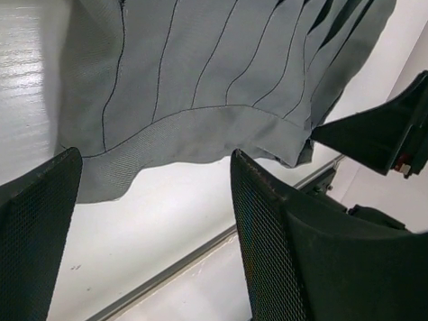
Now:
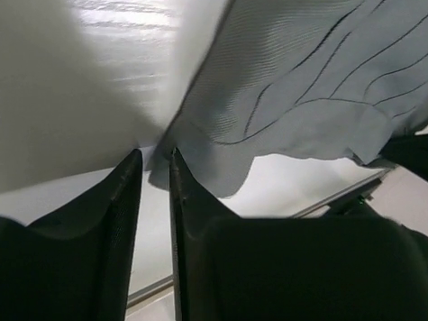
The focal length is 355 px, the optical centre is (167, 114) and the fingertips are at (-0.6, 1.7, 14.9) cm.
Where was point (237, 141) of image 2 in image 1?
[99, 153]
